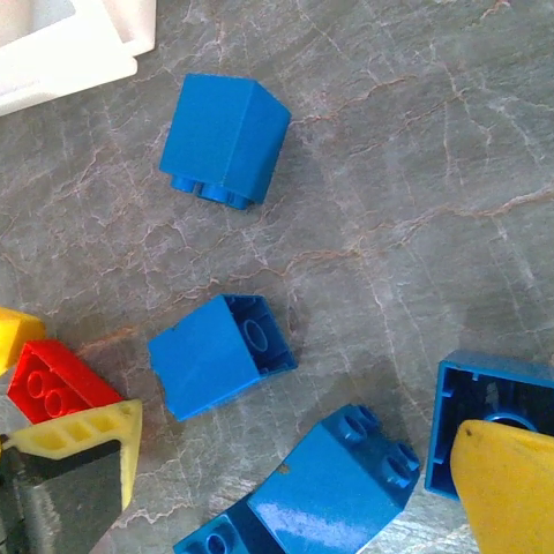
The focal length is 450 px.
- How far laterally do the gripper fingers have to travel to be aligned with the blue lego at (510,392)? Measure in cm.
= right by 7.3
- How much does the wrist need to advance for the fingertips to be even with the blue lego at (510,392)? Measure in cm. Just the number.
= 2.2
